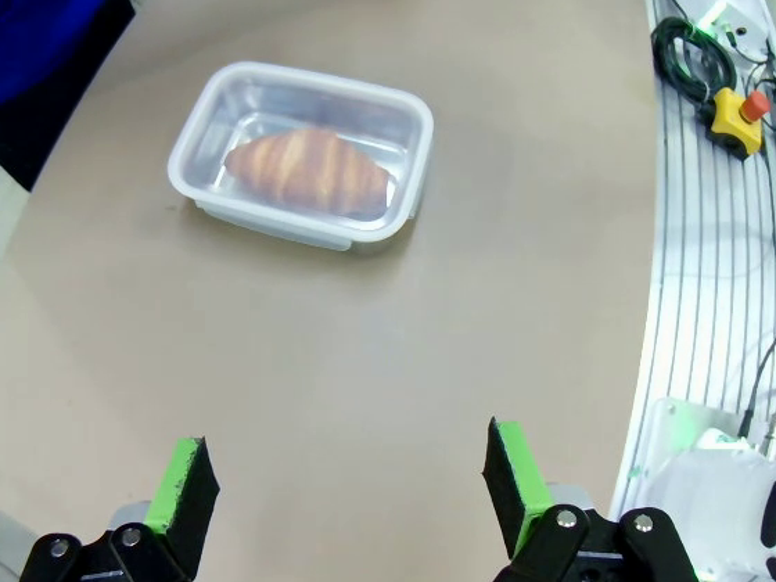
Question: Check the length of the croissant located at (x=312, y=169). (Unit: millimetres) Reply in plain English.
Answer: The span of the croissant located at (x=312, y=169) along its longest direction is 138 mm.

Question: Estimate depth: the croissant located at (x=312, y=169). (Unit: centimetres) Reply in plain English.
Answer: The croissant located at (x=312, y=169) is at a depth of 39.1 cm.

